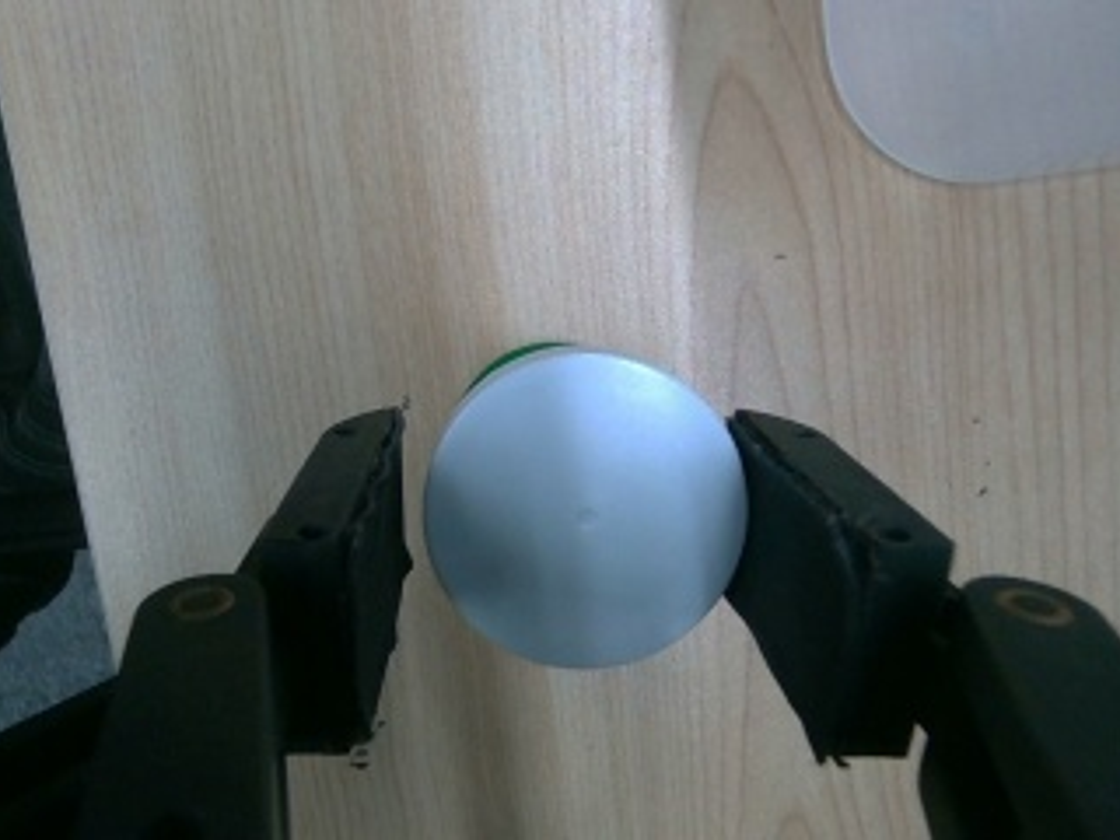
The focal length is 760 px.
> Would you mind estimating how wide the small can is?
3.8 centimetres
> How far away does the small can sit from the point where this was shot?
8.7 centimetres
